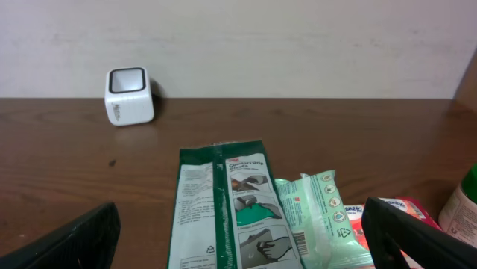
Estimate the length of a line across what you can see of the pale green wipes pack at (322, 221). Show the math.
Physical span ≈ 5.8 cm
Edges: (293, 233), (346, 213)
Span in the image = sqrt((346 - 293)^2 + (233 - 213)^2) = 57 px
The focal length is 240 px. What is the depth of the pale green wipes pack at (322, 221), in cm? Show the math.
Distance from the camera = focal length * physical span / span in the image = 240 * 5.8 / 57 = 24.4 cm
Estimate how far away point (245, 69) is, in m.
0.575
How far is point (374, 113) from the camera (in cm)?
54.8
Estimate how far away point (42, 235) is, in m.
0.275
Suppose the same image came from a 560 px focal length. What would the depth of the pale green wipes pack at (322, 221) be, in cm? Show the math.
Distance from the camera = focal length * physical span / span in the image = 560 * 5.8 / 57 = 57.0 cm
